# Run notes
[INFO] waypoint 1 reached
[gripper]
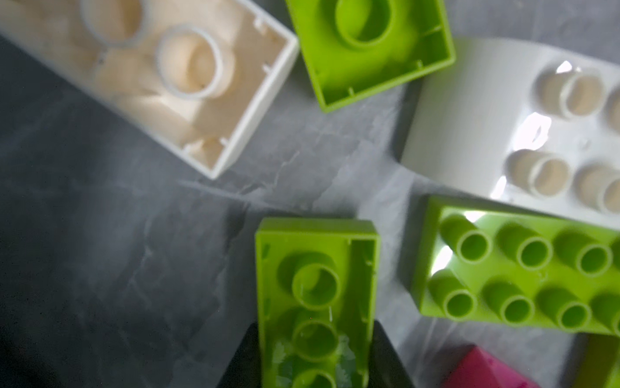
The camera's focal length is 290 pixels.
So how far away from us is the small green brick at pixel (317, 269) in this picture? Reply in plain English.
84mm, roughly.

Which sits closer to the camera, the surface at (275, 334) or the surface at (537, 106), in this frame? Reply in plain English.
The surface at (537, 106).

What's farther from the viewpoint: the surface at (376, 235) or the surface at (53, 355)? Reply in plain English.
The surface at (53, 355) is farther.

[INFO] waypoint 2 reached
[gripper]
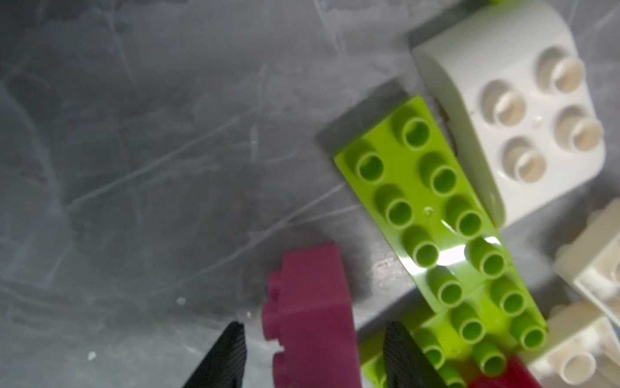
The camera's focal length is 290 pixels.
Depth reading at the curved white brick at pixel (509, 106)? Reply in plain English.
Around 77mm.

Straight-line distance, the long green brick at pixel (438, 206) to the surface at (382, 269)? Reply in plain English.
31mm or so.

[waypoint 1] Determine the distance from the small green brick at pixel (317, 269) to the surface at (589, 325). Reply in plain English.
About 80mm, straight-line.

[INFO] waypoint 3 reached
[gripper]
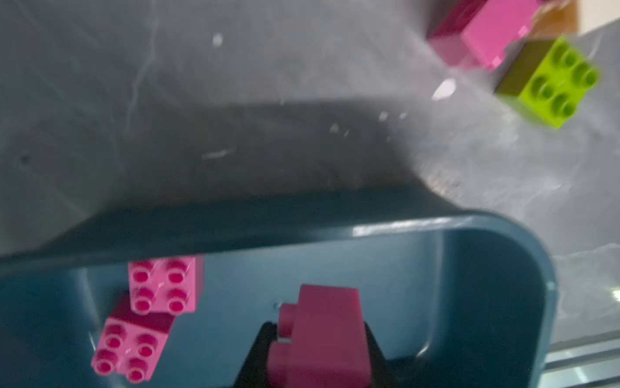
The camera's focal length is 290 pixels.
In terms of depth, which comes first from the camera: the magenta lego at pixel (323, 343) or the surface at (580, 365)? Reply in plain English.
The magenta lego at pixel (323, 343) sits closer.

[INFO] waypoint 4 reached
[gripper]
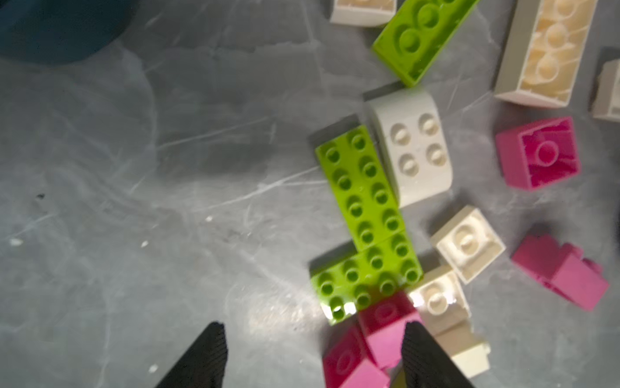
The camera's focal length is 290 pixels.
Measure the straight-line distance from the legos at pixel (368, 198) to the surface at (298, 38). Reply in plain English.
Somewhere around 95mm.

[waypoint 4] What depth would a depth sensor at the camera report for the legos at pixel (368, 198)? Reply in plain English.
Its depth is about 171mm.

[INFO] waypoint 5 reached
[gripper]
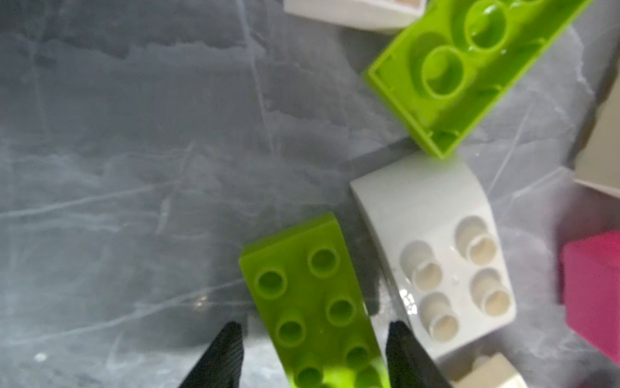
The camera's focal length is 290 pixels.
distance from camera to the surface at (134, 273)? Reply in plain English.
About 97mm.

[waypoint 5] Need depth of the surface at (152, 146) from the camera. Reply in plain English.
87mm.

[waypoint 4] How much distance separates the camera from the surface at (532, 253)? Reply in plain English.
Close to 181mm.

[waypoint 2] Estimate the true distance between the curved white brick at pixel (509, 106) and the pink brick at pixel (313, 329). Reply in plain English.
roughly 78mm

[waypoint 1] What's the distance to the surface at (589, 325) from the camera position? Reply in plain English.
The surface at (589, 325) sits about 85mm away.

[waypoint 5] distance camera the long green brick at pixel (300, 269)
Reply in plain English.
About 90mm.

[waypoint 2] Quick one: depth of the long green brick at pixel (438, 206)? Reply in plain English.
It's 94mm away.

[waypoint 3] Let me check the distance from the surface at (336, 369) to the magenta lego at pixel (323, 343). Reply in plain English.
approx 7mm

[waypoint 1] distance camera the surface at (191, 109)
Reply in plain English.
Estimated at 66mm.

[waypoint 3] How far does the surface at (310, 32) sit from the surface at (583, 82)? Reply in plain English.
The distance is about 137mm.

